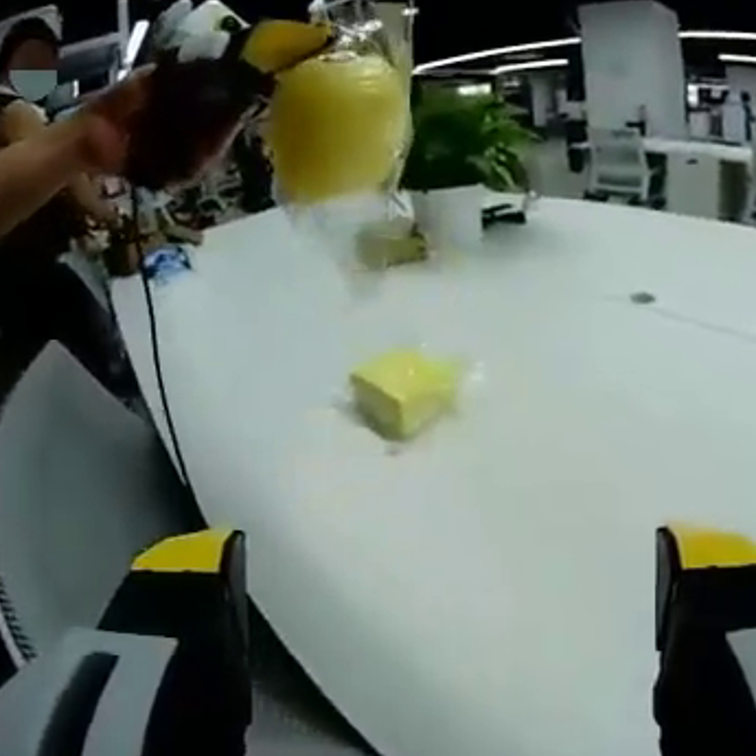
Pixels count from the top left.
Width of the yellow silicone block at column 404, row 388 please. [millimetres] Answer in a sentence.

The true width of the yellow silicone block at column 404, row 388 is 88 millimetres.

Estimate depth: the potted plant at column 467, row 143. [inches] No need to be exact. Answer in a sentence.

In this image, the depth of the potted plant at column 467, row 143 is roughly 32 inches.

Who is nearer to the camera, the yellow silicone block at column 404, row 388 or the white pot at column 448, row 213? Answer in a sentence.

Looking at the yellow silicone block at column 404, row 388 and the white pot at column 448, row 213, the camera sits closer to the yellow silicone block.

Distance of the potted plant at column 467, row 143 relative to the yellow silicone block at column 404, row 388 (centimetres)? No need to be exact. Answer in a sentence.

Taking depth into account, the yellow silicone block at column 404, row 388 and the potted plant at column 467, row 143 are 58 centimetres apart.

